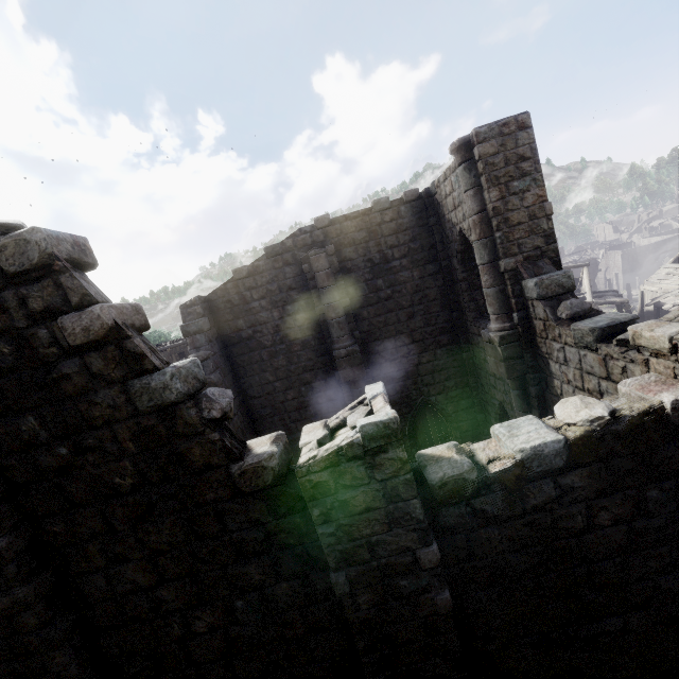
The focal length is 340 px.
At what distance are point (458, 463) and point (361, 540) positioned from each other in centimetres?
158

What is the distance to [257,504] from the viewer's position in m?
4.46

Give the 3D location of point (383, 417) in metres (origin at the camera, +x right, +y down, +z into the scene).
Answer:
(0.50, 0.88, 3.84)

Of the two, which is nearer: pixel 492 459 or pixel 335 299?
pixel 492 459

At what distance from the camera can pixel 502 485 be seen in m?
4.36

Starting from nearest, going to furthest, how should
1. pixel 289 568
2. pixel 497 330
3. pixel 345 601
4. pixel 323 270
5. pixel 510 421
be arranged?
pixel 345 601 → pixel 289 568 → pixel 510 421 → pixel 497 330 → pixel 323 270

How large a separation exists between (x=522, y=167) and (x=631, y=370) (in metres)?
5.03

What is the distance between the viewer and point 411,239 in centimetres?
1293

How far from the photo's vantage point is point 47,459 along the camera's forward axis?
14.1 ft

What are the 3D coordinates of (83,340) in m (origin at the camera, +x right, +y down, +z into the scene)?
(-3.01, 0.01, 3.99)

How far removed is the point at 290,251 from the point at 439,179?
581 centimetres

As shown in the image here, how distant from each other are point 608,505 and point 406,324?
31.2 ft

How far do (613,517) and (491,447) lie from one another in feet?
5.51

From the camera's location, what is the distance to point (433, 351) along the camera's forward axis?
13.6 meters

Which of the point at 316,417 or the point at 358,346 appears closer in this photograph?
the point at 358,346

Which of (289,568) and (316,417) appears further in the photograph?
(316,417)

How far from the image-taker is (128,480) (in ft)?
14.4

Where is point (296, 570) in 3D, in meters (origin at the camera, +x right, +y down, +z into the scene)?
(-0.59, 3.15, 4.64)

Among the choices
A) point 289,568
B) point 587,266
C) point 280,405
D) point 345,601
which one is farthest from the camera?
point 587,266

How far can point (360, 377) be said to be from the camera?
42.9ft

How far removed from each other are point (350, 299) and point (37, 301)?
33.5 feet

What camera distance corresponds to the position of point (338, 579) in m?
4.17

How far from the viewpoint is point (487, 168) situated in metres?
7.79
